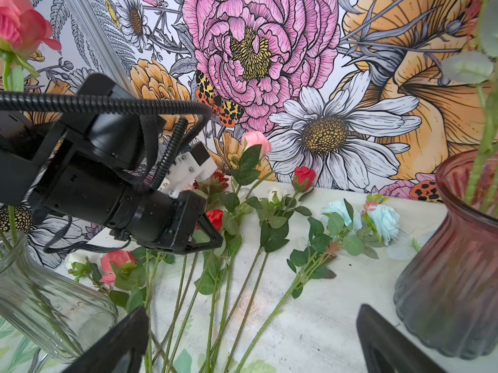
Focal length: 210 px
**Someone sharing the camera's viewpoint is told to glance toward the pale blue bloom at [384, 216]. With 12 o'clock straight ahead, should they glance nearer 3 o'clock or 9 o'clock?**
3 o'clock.

**Would an on-camera flash light the pale blue bloom more strongly than the dark vase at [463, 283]?**
No.

**When handing tools across in bottom-to-top image order, which of the dark vase or the pale blue bloom passes over first?**
The dark vase.

**Would pulling the pale blue bloom to the left bring it closer to the centre of the photo?**
Yes.

**Suppose the photo is turned upside down. Does the dark vase end up nearer the bottom than the pale blue bloom?**
No.

